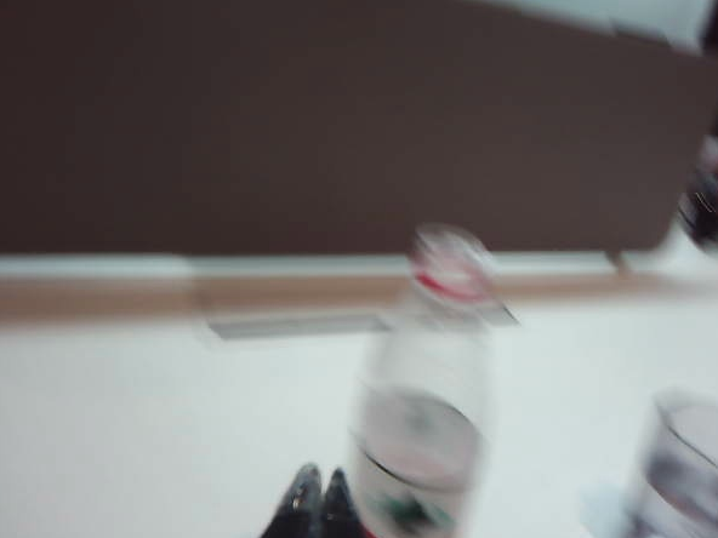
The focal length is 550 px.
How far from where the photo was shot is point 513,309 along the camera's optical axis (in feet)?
2.37

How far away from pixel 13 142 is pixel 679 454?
0.61m

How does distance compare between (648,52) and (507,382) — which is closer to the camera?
(507,382)

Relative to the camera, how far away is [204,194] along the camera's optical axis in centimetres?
61.7

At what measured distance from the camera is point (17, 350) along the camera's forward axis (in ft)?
1.59

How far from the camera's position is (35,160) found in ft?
1.78

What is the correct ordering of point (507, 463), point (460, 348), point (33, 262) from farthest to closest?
point (33, 262) > point (507, 463) > point (460, 348)

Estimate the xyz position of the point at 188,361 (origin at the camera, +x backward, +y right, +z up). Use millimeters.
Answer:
(-508, -155, -85)

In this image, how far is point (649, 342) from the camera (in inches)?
27.61

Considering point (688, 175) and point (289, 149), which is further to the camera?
point (688, 175)

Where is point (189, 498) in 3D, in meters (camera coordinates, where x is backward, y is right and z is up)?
(-0.373, -0.113, -0.154)

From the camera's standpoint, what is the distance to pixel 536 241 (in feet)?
2.71

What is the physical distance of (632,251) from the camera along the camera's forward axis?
2.994 feet

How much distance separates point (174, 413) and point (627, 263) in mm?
791

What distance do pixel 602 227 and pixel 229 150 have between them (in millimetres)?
585

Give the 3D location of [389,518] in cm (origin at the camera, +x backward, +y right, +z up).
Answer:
(-25.3, 1.4, -11.4)

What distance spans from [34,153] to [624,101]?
713mm

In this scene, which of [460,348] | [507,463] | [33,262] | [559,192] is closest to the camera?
[460,348]

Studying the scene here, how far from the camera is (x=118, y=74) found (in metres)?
0.53

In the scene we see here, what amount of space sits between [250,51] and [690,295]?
0.77m

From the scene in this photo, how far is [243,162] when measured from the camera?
0.61 meters

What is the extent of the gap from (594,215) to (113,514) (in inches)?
29.51

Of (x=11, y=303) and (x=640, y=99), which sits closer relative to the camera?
(x=11, y=303)
